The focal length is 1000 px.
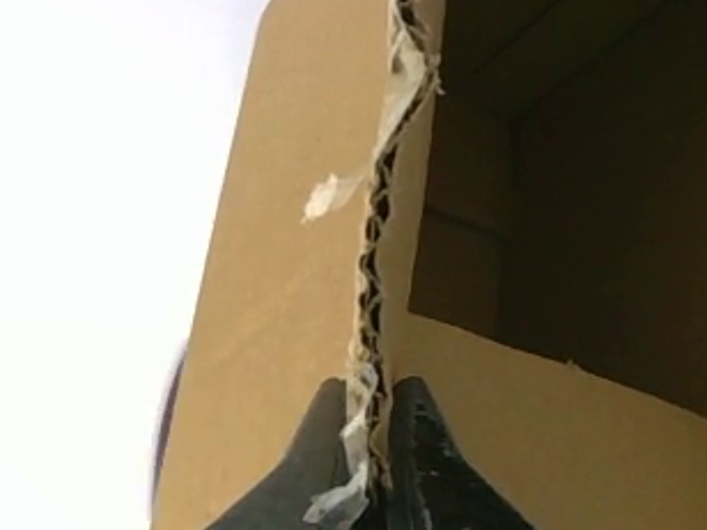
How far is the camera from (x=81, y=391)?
880 mm

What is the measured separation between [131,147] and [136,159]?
1.1 centimetres

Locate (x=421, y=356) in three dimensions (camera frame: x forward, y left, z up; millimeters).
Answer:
(176, -12, -16)

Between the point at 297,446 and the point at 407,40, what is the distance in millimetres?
61

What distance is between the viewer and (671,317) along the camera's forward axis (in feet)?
0.80

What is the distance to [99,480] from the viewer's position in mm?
873

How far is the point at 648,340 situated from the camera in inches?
9.74

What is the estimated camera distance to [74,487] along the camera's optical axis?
2.886 feet

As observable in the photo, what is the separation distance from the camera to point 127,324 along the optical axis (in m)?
0.87

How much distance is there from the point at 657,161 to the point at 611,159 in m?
0.02

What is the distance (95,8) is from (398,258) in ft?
2.71

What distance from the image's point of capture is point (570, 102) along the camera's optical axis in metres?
0.29

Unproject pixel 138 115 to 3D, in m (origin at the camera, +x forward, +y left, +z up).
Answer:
(0.874, 0.187, 0.130)

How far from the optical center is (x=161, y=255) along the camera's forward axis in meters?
0.86

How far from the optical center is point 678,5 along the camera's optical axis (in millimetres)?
260

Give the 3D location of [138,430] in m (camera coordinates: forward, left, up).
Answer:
(0.865, 0.185, -0.143)
